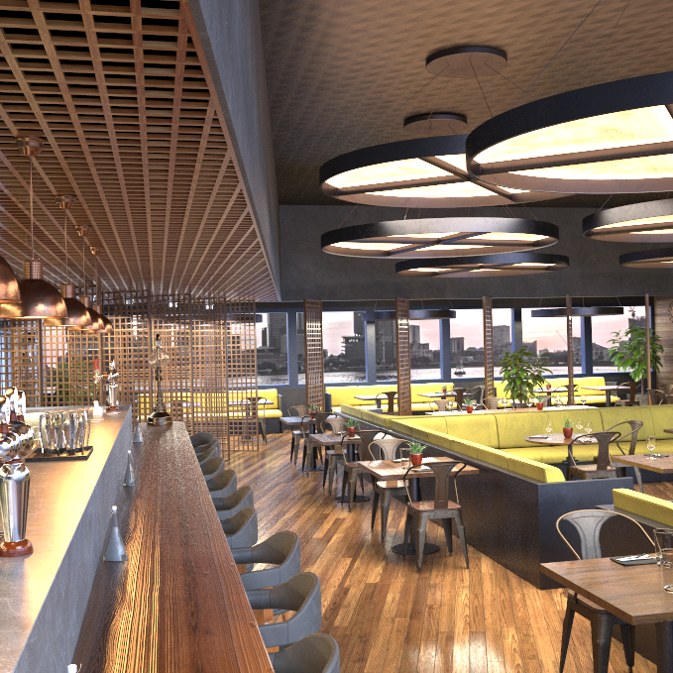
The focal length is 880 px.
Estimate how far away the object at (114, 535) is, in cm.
336.6
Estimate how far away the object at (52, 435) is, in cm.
409.8
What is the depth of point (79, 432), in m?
4.300
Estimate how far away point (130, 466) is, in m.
5.141
